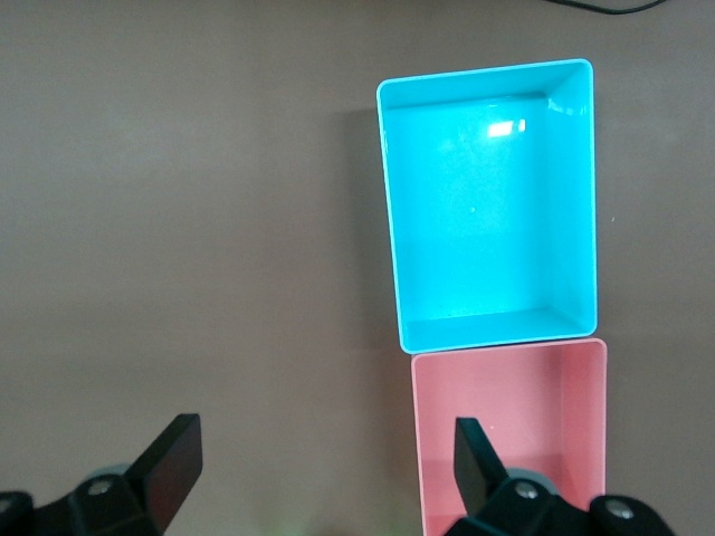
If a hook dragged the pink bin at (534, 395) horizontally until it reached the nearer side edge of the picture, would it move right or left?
Right
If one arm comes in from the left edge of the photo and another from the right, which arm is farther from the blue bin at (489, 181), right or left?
Left
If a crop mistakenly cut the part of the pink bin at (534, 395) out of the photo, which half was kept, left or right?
Left
